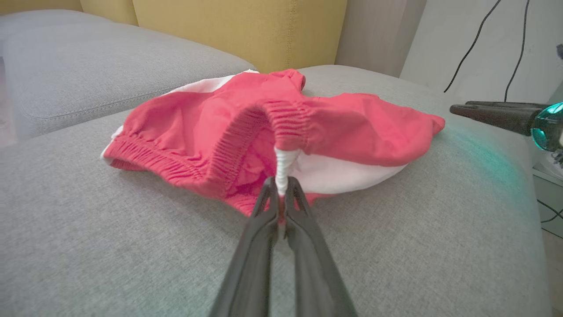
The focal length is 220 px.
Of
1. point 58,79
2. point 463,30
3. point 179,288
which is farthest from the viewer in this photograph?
point 463,30

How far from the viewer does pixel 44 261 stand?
114mm

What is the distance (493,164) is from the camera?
0.250 meters

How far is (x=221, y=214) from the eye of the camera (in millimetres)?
149

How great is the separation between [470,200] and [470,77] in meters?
0.999

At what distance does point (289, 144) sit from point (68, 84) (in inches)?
20.78

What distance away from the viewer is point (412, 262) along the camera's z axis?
140 mm

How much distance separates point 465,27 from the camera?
792 millimetres

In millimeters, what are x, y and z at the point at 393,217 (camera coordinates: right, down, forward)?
(86, 38, 164)

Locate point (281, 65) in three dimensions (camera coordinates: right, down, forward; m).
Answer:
(-0.002, -0.315, 0.653)

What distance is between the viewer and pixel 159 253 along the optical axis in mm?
125

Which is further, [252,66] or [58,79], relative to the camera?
[252,66]

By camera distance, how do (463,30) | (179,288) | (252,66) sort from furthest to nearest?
1. (463,30)
2. (252,66)
3. (179,288)

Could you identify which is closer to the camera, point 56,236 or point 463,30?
point 56,236

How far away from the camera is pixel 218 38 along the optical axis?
767 millimetres

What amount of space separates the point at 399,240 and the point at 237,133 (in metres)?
0.133

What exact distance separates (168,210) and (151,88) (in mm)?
401

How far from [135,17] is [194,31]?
25.69 inches

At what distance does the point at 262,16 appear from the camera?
610 mm

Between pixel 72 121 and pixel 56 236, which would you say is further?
pixel 72 121

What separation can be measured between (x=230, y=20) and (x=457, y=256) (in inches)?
32.63

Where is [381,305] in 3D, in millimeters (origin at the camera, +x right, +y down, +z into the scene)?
(56, 77, 119)

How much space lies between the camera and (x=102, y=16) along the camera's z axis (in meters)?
1.443
